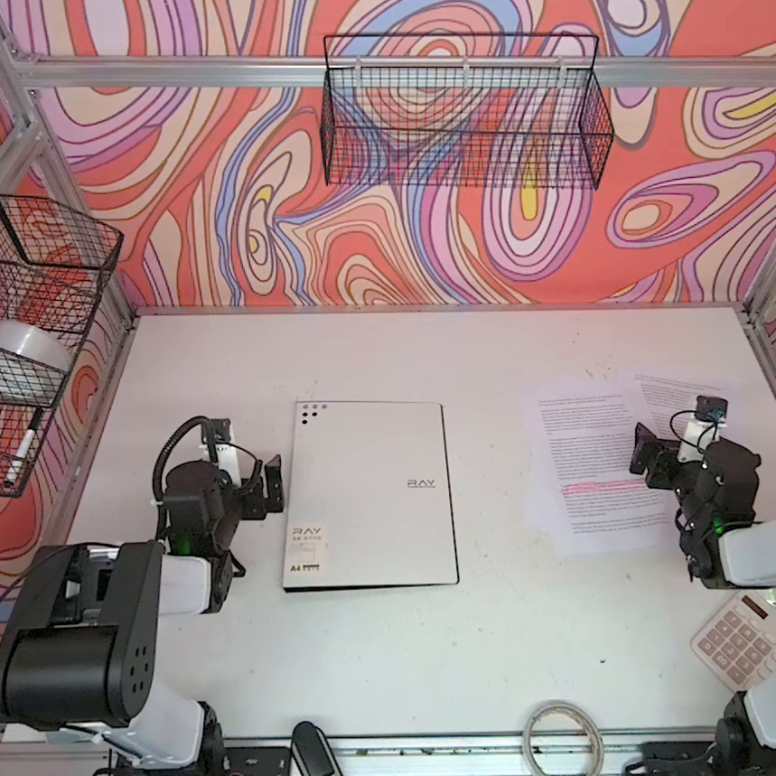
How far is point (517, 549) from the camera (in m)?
0.929
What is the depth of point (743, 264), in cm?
122.8
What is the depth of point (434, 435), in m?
1.057
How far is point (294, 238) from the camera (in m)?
1.162
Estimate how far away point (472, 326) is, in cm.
127.8
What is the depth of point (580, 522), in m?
0.960
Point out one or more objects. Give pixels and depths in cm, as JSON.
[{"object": "white black lever arch folder", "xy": [369, 492], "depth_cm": 99.6}, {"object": "white pink calculator", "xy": [756, 629], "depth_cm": 83.9}]
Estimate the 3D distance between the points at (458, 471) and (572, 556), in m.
0.207
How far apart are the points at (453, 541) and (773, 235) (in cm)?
79.1
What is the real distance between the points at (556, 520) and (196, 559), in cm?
51.6
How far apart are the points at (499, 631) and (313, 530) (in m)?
0.285
